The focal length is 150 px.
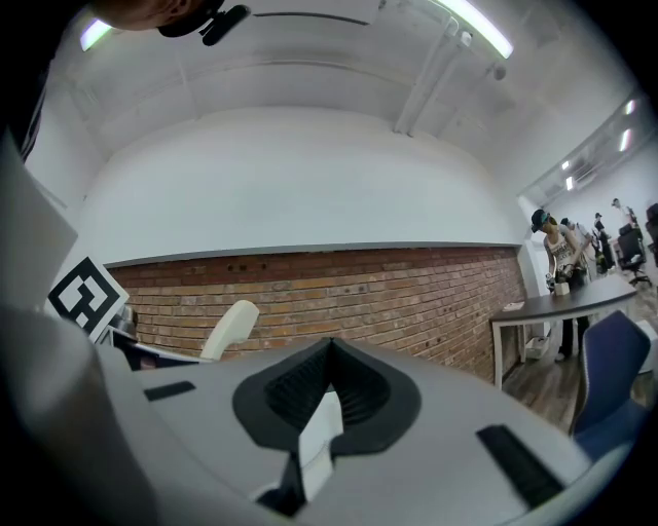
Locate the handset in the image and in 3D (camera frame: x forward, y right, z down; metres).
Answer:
[230, 329], at (0.162, -0.123, 0.082)

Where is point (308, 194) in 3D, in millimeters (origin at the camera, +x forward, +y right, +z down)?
(870, -132, -400)

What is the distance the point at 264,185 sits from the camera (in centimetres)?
84.3

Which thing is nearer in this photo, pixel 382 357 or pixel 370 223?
pixel 382 357

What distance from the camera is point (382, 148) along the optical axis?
120.6 cm

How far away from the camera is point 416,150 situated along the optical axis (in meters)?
1.340

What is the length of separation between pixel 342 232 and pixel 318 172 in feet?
1.594

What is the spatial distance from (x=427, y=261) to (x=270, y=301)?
1.081 m

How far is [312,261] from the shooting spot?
0.887 meters

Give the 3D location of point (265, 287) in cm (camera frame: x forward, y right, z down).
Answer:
(79.5, -35.4, 13.5)

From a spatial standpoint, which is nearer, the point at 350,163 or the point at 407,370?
the point at 407,370

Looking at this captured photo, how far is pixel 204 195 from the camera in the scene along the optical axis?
75.3 cm

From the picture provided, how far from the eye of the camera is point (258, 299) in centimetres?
76.7

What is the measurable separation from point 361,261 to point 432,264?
57.9 cm

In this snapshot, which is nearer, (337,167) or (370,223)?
(370,223)

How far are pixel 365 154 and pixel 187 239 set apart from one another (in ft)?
4.541

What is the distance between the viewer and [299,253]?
88.9 centimetres

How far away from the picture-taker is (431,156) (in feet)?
4.492
